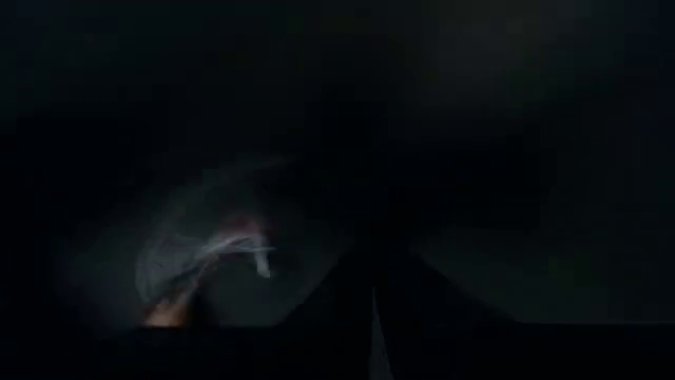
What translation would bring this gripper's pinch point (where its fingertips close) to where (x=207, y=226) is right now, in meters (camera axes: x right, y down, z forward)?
(-0.053, -0.008, 0.000)

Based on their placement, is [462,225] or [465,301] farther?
[462,225]

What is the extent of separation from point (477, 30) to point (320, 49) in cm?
4.3

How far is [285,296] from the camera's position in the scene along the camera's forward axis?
0.112m

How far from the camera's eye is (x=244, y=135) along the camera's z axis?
10.8cm

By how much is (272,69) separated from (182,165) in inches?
1.72

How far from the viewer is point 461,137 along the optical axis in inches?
3.79

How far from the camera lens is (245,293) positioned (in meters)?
0.114

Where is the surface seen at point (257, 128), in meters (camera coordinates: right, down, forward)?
(-0.026, -0.020, 0.107)

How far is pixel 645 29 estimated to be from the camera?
3.57 inches

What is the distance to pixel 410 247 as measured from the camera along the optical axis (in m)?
0.103

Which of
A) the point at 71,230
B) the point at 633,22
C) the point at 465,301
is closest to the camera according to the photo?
the point at 465,301

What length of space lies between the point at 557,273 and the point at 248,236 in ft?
0.329

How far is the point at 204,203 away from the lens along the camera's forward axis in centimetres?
10.9

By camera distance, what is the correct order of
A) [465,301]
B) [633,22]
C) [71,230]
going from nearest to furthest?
1. [465,301]
2. [633,22]
3. [71,230]

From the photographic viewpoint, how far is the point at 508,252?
0.106 metres

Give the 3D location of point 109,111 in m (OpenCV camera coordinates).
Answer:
(-0.073, -0.026, 0.107)

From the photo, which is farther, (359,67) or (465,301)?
(359,67)

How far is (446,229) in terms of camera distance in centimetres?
10.3

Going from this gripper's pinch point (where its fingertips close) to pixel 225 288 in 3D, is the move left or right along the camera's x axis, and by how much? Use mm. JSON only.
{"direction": "left", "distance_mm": 49}

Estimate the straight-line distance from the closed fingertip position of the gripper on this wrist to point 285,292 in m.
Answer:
0.031

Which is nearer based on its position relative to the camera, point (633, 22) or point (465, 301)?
point (465, 301)

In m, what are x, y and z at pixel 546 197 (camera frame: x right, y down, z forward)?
(0.062, 0.001, 0.101)

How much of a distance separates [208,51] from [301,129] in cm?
3.5

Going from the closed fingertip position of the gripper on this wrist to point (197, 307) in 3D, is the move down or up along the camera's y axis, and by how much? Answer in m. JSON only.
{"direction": "down", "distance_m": 0.020}

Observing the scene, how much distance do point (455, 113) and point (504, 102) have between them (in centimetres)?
1.4
